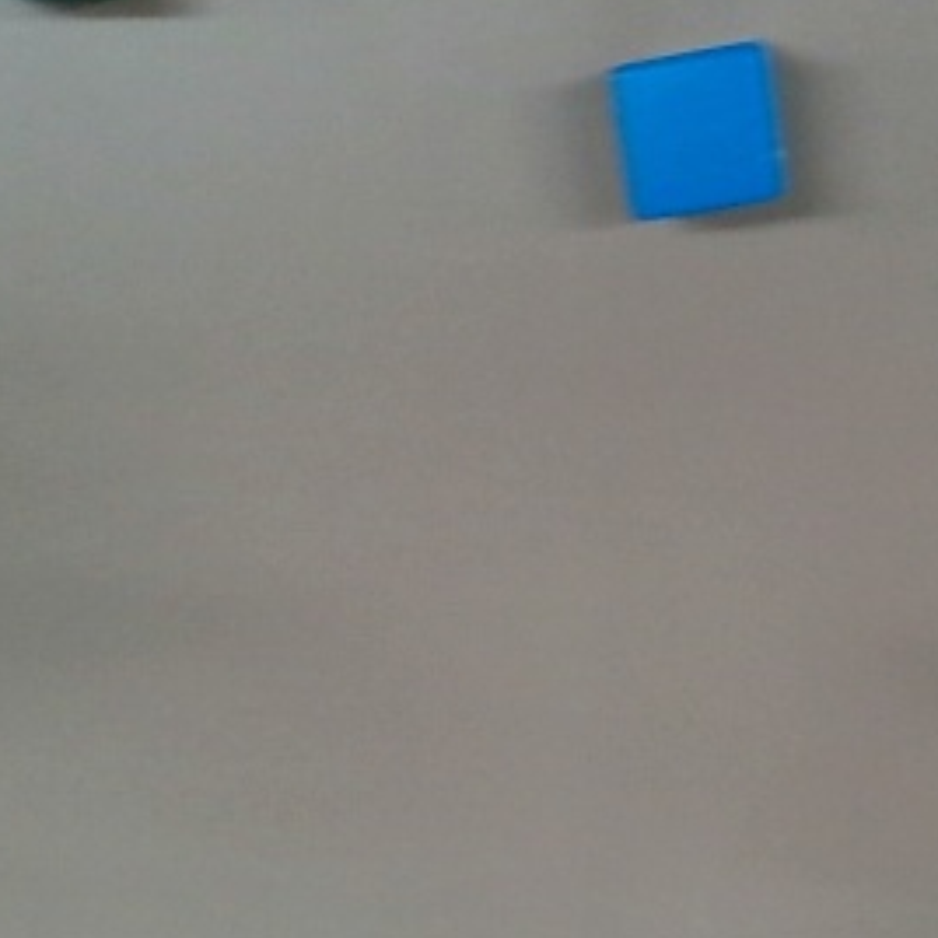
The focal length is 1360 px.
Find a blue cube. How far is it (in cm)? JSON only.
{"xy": [701, 113], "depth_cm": 43.7}
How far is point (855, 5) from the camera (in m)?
0.463
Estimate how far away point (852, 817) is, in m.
0.585
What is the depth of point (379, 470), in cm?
55.0
